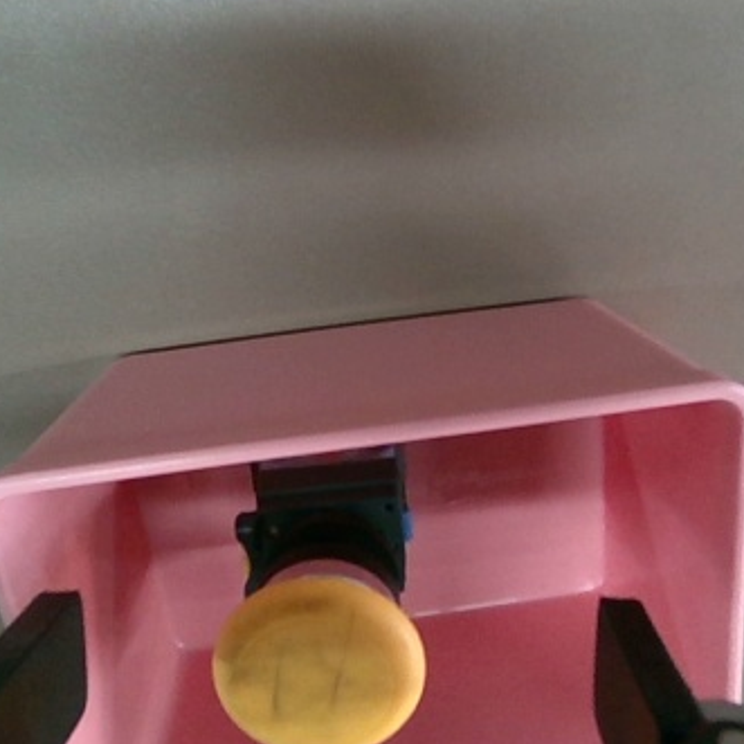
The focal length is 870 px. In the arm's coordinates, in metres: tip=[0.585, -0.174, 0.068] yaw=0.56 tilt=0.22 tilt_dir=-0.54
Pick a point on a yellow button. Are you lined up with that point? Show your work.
Yellow button: pixel (320, 661)
Spot straight below the gripper: (348, 619)
Error right in the image: about -0.006 m
Error up in the image: about -0.001 m
Image right, in the arm's axes = (cos(yaw), sin(yaw)) = (cos(0.56), sin(0.56)) = (0.847, 0.531)
Image up, in the arm's axes = (-sin(yaw), cos(yaw)) = (-0.531, 0.847)
Move = error right * image right + error up * image up = -0.006 * (0.847, 0.531) + (-0.001) * (-0.531, 0.847) = (-0.005, -0.004) m
New position = tip + move = (0.585, -0.174) + (-0.005, -0.004) = (0.580, -0.178) m
Length of the move = sqrt((-0.005)^2 + (-0.004)^2) = 0.006 m
Lined up (within 0.02 m)? 0.006 < 0.02, so yes
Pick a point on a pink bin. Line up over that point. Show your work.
Pink bin: pixel (668, 434)
Spot straight below the gripper: (348, 619)
Error right in the image: about 0.074 m
Error up in the image: about 0.017 m
Image right, in the arm's axes = (cos(yaw), sin(yaw)) = (cos(0.56), sin(0.56)) = (0.847, 0.531)
Image up, in the arm's axes = (-sin(yaw), cos(yaw)) = (-0.531, 0.847)
Move = error right * image right + error up * image up = 0.074 * (0.847, 0.531) + 0.017 * (-0.531, 0.847) = (0.054, 0.054) m
New position = tip + move = (0.585, -0.174) + (0.054, 0.054) = (0.639, -0.120) m
Length of the move = sqrt(0.054^2 + 0.054^2) = 0.076 m
Lined up before the move (within 0.02 m)? 0.076 >= 0.02, so no
